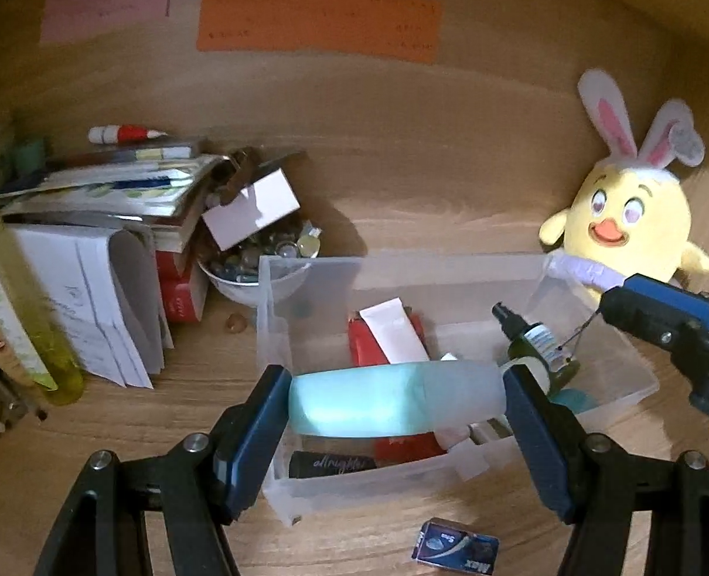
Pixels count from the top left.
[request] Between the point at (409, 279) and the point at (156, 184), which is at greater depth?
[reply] the point at (409, 279)
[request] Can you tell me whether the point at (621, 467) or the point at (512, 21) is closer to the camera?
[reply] the point at (621, 467)
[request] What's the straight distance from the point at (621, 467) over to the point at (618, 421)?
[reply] roughly 26.4cm
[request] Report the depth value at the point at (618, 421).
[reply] roughly 23.6cm
